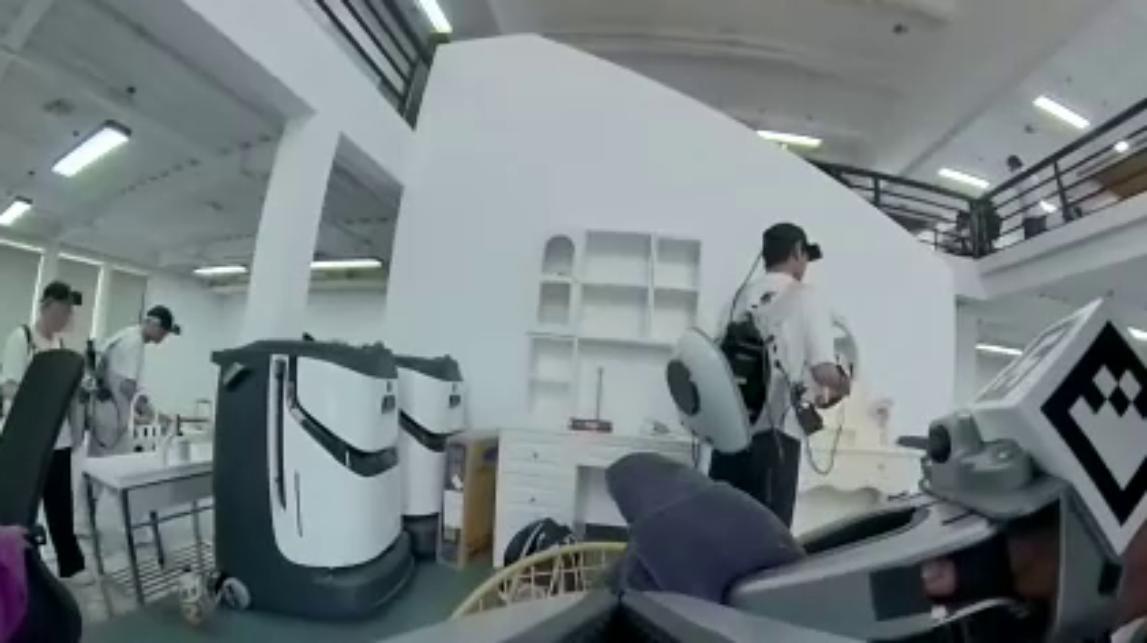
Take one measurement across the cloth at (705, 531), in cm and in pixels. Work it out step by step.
Physical span ≈ 8.0 cm
Edges: (623, 519), (799, 545)
Apparent span = sqrt((799 - 623)^2 + (545 - 519)^2) = 178 px
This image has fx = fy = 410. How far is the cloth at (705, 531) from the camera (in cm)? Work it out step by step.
Distance = focal length * physical span / apparent span = 410 * 8.0 / 178 = 18.4 cm
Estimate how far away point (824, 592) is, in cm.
13.8
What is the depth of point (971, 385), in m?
4.808
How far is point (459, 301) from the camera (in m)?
2.509
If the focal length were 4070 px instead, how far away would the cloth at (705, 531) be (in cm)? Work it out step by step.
Distance = focal length * physical span / apparent span = 4070 * 8.0 / 178 = 182.9 cm
